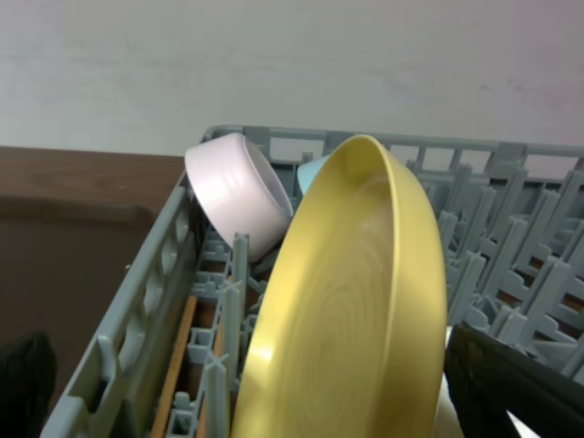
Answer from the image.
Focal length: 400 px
the large grey plastic dishwasher rack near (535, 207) depth (from camera) - 0.408 m.
the large grey plastic dishwasher rack sideways correction - Right: 0.304 m.
